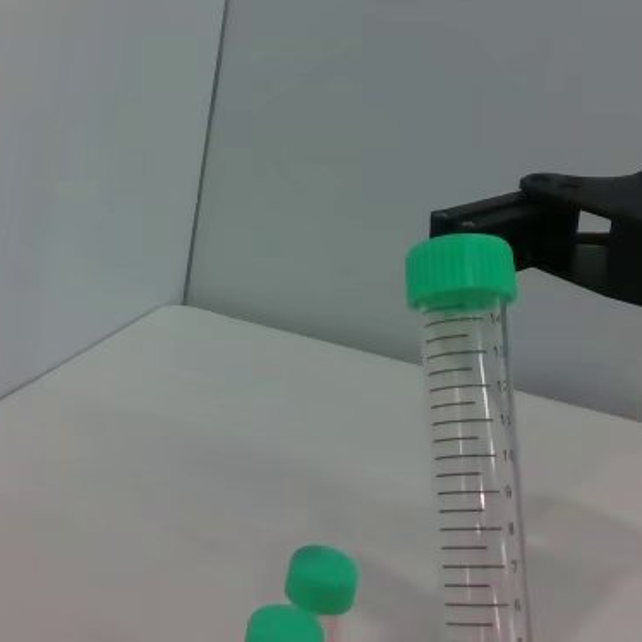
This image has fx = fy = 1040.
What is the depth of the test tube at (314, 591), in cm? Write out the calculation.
Actual size ≈ 2.0 cm
Edges: (285, 586), (354, 599)
Apparent size = √((354 − 285)² + (599 − 586)²) = 70 px
Depth = focal length × actual size / apparent size = 1040 × 2.0 / 70 = 29.7 cm
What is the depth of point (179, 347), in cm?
80.0
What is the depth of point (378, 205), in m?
0.848
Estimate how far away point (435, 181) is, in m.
0.830
